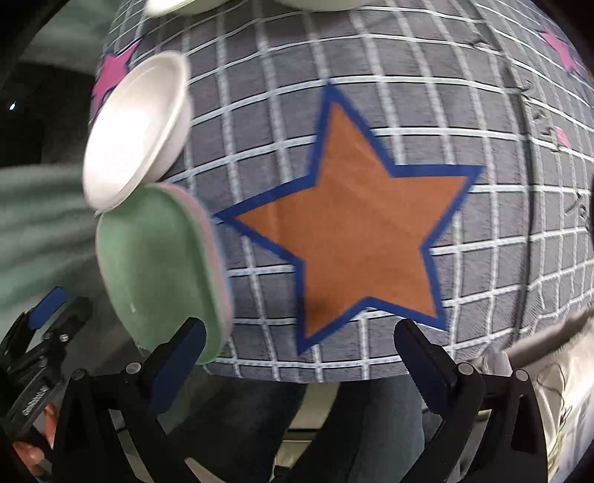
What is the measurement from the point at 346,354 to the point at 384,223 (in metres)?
0.122

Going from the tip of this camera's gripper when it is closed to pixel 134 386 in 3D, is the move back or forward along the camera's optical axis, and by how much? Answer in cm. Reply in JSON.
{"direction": "back", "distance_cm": 7.9}

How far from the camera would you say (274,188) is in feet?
0.549

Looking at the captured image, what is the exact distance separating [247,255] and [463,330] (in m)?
0.207

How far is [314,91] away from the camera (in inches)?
5.63

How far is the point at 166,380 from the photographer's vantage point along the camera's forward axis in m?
0.063

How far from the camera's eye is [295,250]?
0.175 metres

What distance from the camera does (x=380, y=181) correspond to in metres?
0.152

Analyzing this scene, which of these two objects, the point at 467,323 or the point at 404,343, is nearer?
the point at 404,343

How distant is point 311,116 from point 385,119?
0.180 ft

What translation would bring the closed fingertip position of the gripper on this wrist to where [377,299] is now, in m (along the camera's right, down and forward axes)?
(0.063, 0.002, 0.046)

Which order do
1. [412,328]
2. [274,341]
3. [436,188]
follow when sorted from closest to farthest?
[412,328] < [436,188] < [274,341]

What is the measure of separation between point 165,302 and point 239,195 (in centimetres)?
13.6

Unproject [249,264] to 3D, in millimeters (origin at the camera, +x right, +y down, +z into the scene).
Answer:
(-40, 11, 185)

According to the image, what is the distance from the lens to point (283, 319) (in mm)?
194

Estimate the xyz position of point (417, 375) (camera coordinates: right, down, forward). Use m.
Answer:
(0.049, 0.050, 0.074)

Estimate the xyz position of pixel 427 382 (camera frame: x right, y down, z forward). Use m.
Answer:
(0.049, 0.050, 0.066)

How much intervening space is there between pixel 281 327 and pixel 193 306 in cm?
8.6

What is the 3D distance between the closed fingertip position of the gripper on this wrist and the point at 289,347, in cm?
9.0

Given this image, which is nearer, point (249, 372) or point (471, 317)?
point (471, 317)

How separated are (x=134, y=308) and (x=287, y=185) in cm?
21.8

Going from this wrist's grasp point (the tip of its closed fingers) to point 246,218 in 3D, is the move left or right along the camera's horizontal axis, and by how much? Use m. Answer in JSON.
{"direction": "left", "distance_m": 0.042}

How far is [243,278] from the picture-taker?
0.189m

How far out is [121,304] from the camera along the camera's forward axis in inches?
7.77

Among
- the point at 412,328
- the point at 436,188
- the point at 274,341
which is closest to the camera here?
the point at 412,328

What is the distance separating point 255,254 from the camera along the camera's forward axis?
181 millimetres

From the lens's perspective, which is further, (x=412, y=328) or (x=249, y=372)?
(x=249, y=372)
